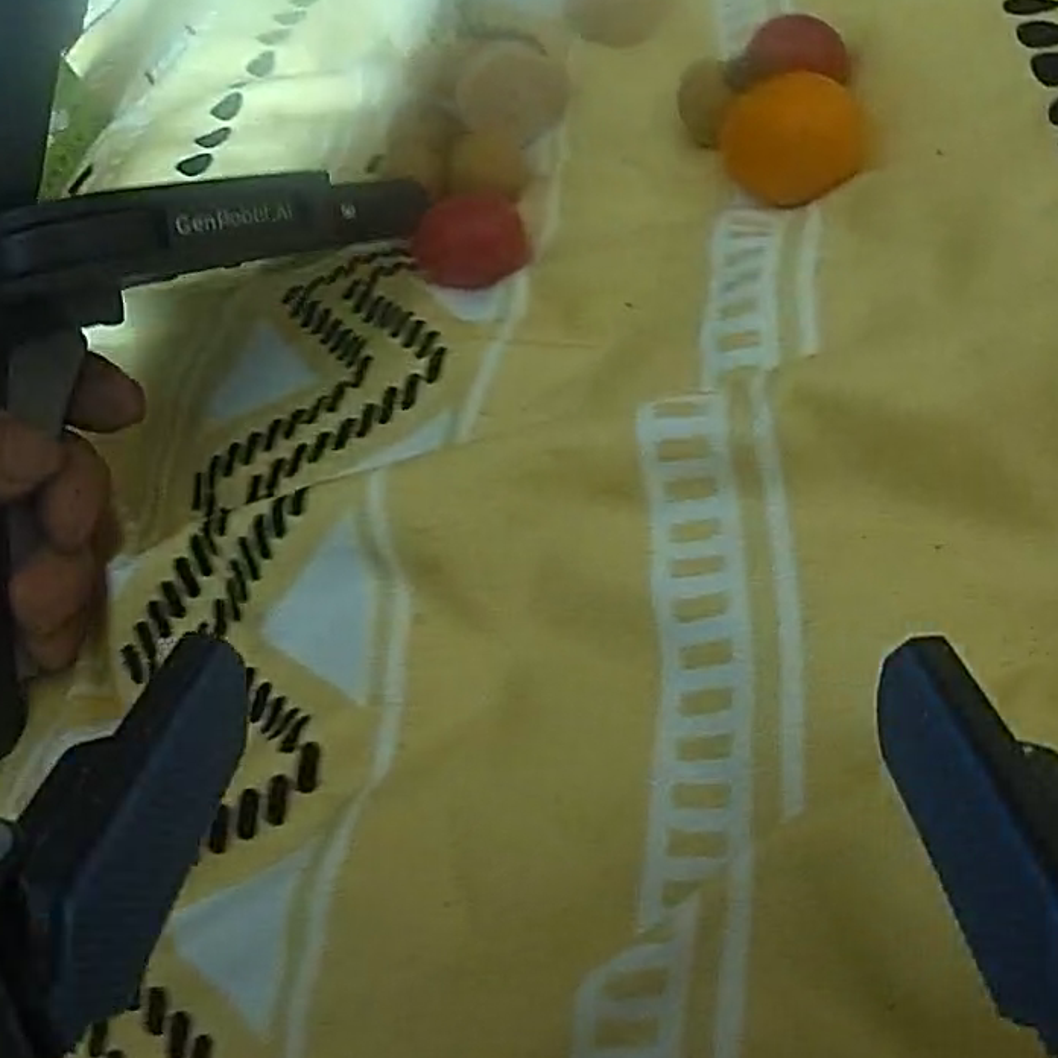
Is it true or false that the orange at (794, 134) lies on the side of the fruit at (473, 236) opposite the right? false
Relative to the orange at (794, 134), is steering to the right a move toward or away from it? toward
